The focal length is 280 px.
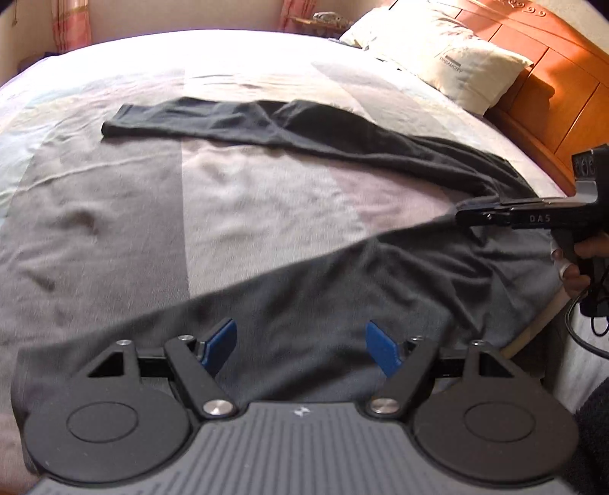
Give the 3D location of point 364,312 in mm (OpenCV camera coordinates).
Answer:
(49, 43, 217)

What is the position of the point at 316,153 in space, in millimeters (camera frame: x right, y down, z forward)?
(18, -133, 348)

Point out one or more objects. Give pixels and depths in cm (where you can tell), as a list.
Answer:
- orange wooden headboard (551,88)
- cream pillow (449,64): 77.2 cm
- patchwork bedspread (247,198): 27.0 cm
- long black garment (380,160): 36.1 cm

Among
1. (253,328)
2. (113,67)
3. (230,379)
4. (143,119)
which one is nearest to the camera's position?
(230,379)

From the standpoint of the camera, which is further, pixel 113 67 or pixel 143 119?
pixel 113 67

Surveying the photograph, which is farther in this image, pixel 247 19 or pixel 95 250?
pixel 247 19

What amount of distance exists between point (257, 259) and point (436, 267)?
0.561ft

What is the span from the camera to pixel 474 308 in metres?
0.241

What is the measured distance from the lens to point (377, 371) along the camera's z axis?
0.610 feet

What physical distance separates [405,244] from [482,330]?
0.118 m

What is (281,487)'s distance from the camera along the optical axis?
3.8 cm

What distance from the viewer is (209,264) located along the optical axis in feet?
0.713

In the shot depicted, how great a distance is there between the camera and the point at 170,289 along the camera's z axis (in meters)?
0.196

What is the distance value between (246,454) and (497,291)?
0.316 metres

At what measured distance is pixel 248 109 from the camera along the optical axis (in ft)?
1.214

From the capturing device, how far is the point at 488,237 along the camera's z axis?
32.7cm

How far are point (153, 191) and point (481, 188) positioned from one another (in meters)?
0.452

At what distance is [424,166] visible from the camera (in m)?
0.362
